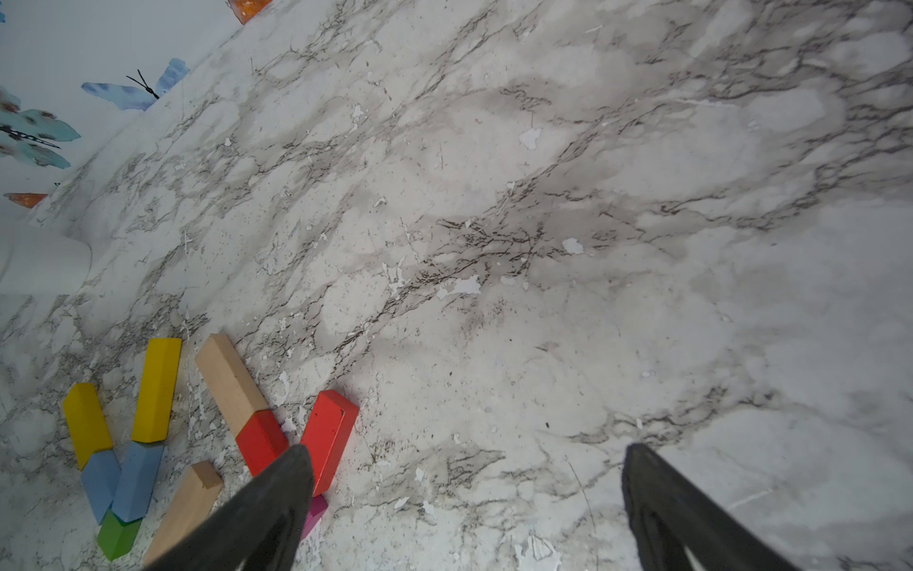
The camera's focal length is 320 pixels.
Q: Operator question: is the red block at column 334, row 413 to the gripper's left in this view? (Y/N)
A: Y
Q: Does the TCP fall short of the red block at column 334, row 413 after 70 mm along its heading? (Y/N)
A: Y
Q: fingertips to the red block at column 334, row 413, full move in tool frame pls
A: left by 89 mm, down by 90 mm, forward by 101 mm
